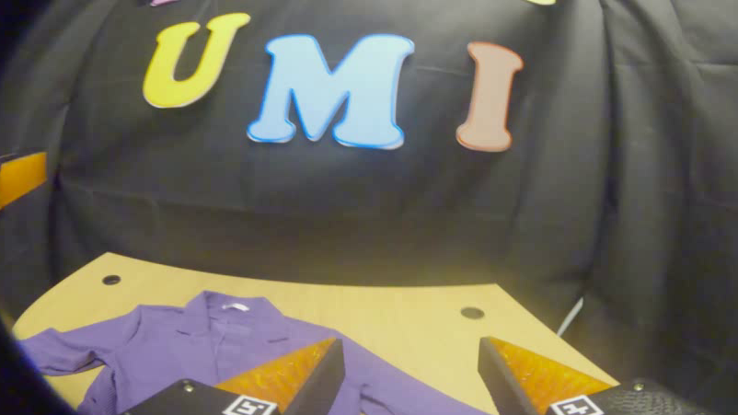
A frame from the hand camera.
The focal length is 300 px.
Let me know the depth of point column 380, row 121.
Its depth is about 23.4 inches.
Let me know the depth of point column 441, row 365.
Its depth is about 15.5 inches.
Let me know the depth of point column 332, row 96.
Its depth is about 23.2 inches.
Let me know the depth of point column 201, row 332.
Its depth is about 16.2 inches.
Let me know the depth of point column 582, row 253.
Its depth is about 24.6 inches.
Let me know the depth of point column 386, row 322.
Its depth is about 20.4 inches.
